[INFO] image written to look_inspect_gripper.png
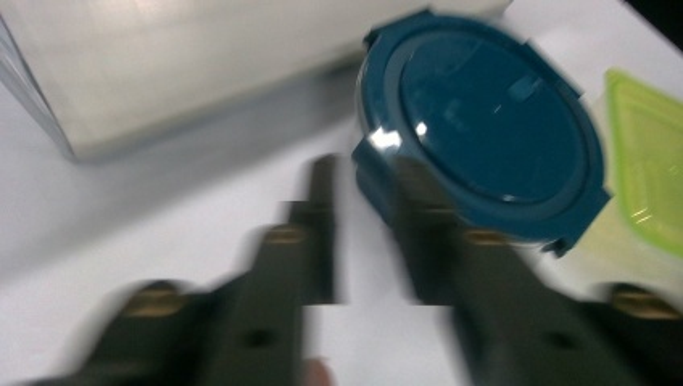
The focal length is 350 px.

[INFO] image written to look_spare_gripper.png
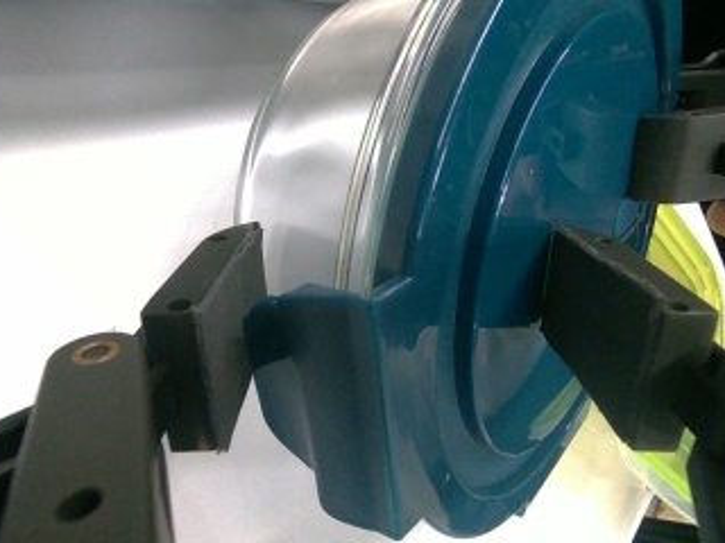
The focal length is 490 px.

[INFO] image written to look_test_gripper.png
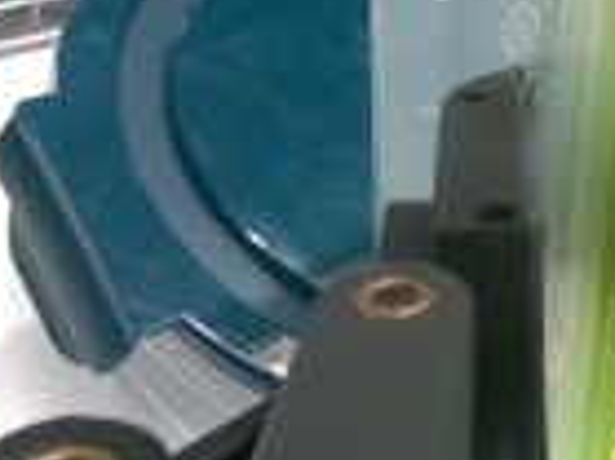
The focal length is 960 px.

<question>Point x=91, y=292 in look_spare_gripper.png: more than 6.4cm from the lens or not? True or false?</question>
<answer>True</answer>
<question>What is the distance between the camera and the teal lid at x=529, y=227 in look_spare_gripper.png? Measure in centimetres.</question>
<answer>9.9</answer>
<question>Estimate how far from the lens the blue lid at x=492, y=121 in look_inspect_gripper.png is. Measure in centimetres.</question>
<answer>18.3</answer>
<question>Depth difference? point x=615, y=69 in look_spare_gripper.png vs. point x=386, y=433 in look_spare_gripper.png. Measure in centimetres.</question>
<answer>3.4</answer>
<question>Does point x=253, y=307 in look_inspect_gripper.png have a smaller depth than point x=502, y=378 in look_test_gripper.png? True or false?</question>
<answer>True</answer>
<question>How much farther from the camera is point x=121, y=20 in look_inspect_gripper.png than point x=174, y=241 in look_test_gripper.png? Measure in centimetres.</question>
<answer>3.3</answer>
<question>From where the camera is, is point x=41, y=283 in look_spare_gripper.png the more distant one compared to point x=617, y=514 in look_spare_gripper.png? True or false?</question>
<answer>False</answer>
